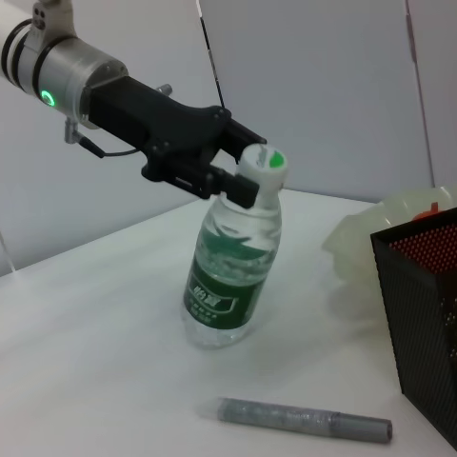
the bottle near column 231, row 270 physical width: 61 millimeters
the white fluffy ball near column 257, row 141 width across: no white fluffy ball visible
